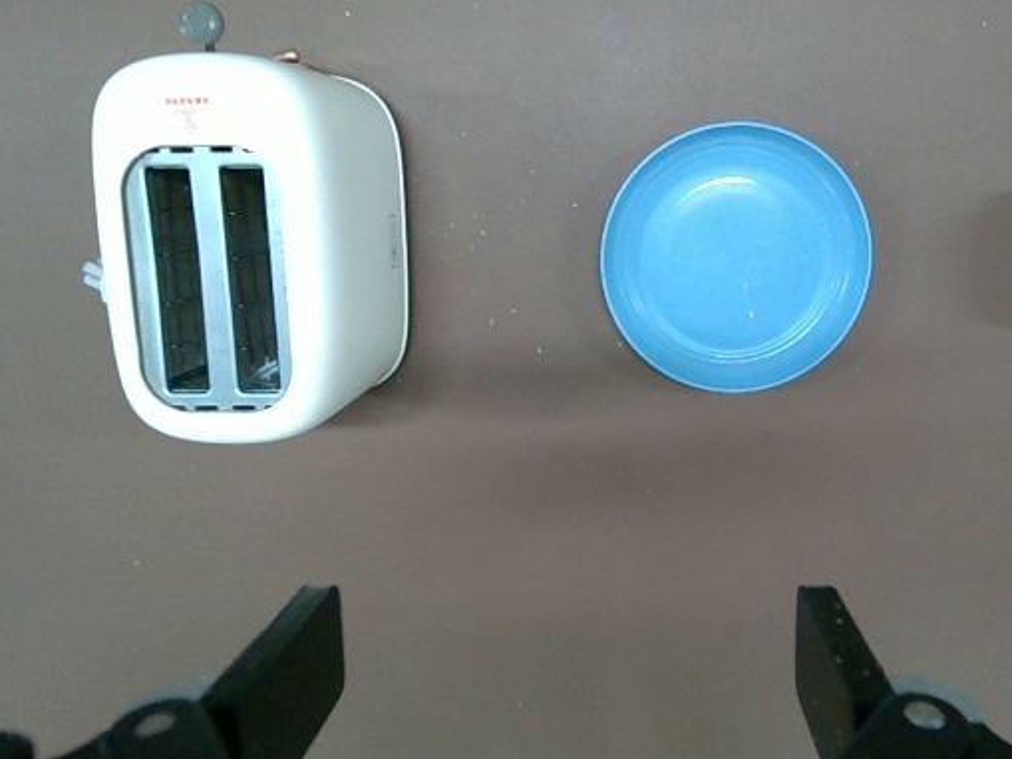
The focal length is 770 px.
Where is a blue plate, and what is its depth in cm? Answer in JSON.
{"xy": [736, 243], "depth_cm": 57.9}
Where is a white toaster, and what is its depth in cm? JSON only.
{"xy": [249, 273], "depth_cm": 45.2}
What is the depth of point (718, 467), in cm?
61.5
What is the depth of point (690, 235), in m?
0.578
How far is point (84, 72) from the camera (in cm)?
56.9
